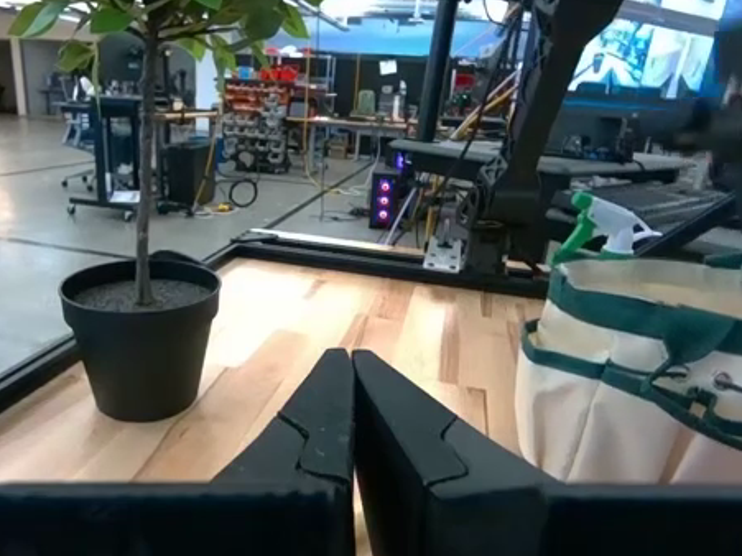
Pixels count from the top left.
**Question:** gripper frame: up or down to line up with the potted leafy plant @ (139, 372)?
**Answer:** down

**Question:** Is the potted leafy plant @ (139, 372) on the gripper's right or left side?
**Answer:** left

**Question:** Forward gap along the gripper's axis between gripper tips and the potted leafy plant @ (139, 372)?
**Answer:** 9.9 in

